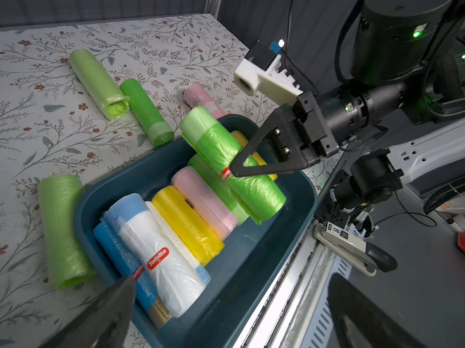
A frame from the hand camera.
1. If the pink roll seen at (205,199) is handed over to where the blue roll seen at (116,247) sits, which way does it travel in the image, right or left?
left
2. When the gripper slides sideways to push the blue roll seen at (116,247), which side of the gripper leads, right or left, from the camera's view?
left
